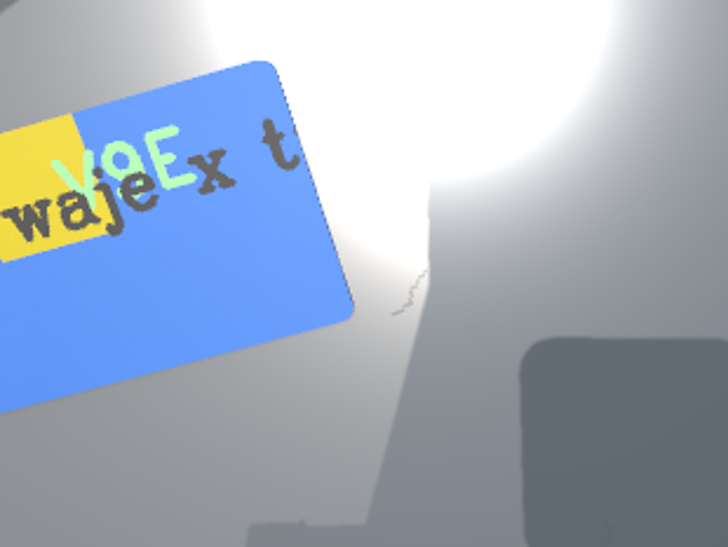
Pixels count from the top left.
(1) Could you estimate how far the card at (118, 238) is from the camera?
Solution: 6 inches
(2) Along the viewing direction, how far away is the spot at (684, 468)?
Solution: 6 inches
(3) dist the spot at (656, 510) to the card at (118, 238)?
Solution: 5 inches
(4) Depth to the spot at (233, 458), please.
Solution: 7 inches
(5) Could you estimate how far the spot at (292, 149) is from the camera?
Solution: 6 inches
